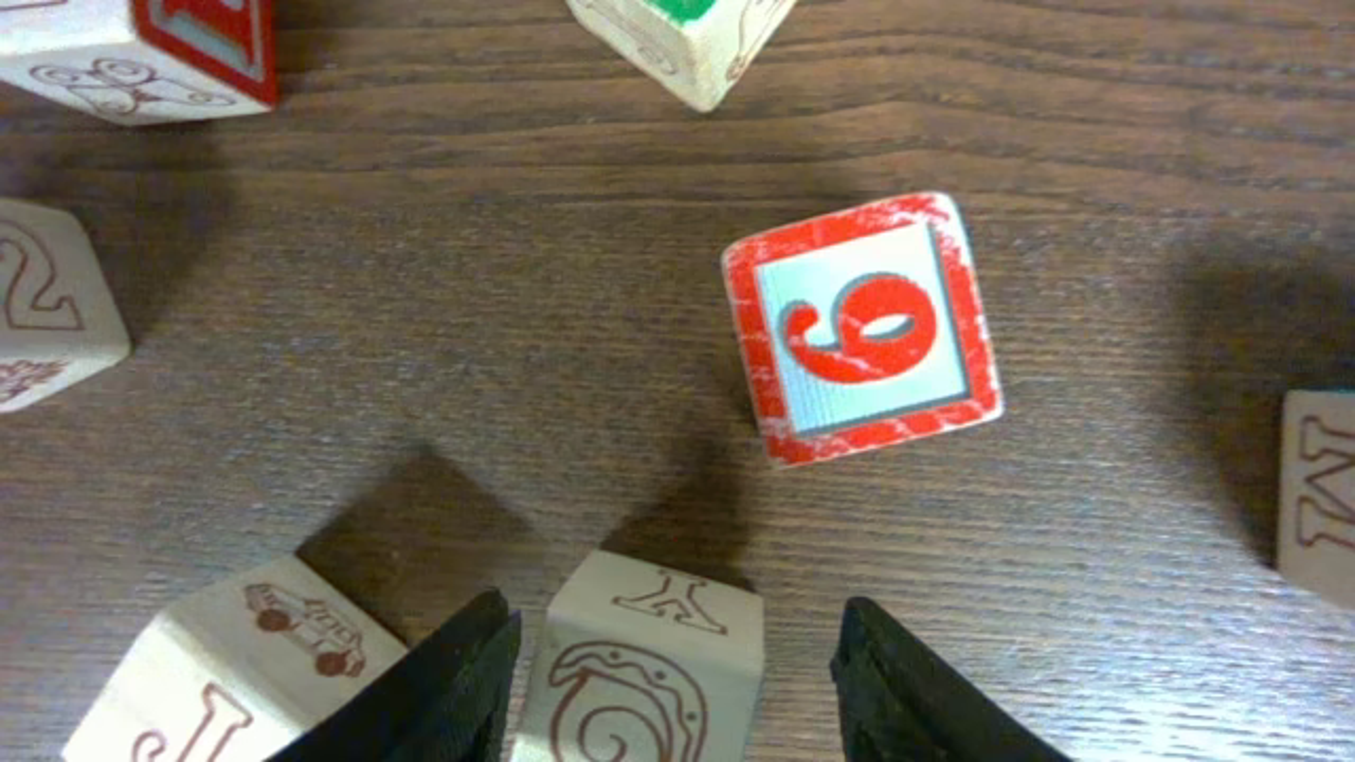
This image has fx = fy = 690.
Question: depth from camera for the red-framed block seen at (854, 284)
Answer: 0.086 meters

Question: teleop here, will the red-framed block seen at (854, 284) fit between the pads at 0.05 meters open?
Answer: yes

